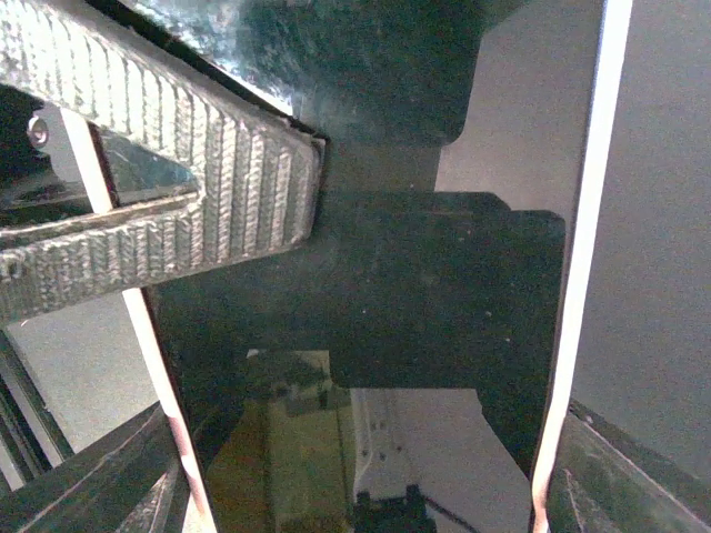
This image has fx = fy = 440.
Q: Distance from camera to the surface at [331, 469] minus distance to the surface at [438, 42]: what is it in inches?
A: 1.4
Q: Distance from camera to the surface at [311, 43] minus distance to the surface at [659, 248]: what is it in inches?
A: -8.7
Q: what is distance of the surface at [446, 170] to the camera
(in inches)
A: 2.8
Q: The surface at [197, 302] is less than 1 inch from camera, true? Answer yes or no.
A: No
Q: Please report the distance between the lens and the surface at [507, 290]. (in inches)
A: 3.1
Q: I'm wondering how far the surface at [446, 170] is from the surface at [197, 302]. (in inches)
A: 1.9
